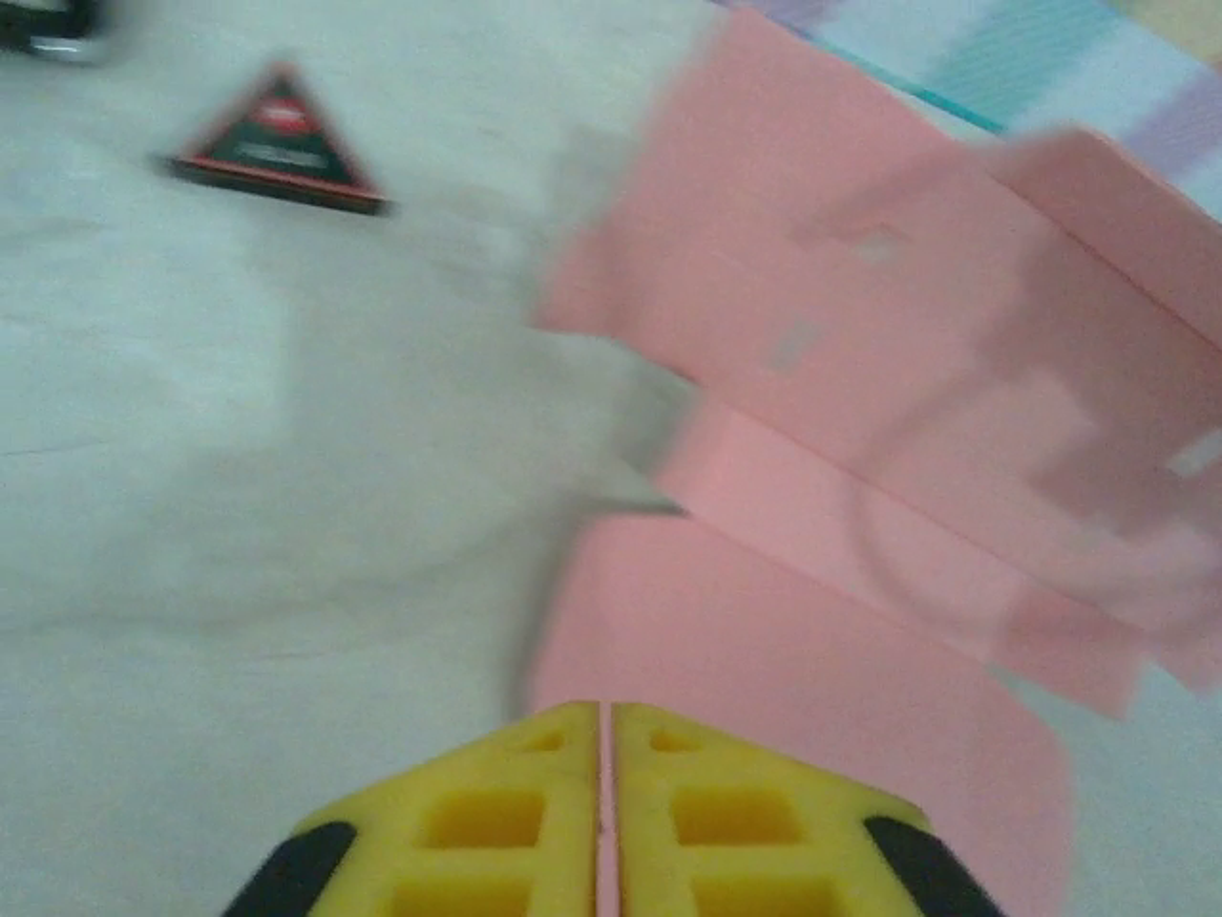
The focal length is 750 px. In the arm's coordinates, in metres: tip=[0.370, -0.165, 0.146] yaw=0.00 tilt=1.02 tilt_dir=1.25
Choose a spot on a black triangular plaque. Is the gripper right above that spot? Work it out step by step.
Black triangular plaque: pixel (281, 132)
Going straight down, the gripper lands at: (383, 801)
Offset right in the picture: about -0.062 m
Offset up in the picture: about 0.201 m
Picture right, in the arm's axes = (cos(yaw), sin(yaw)) = (cos(0.00), sin(0.00)) = (1.000, 0.000)
Picture up, in the arm's axes = (-sin(yaw), cos(yaw)) = (0.000, 1.000)
Move = offset right * picture right + offset up * picture up = -0.062 * (1.000, 0.000) + 0.201 * (0.000, 1.000) = (-0.062, 0.201) m
Goal = tip + move = (0.370, -0.165) + (-0.062, 0.201) = (0.308, 0.036) m
Length of the move = sqrt((-0.062)^2 + 0.201^2) = 0.210 m
Lined up (within 0.02 m)? 0.210 >= 0.02, so no
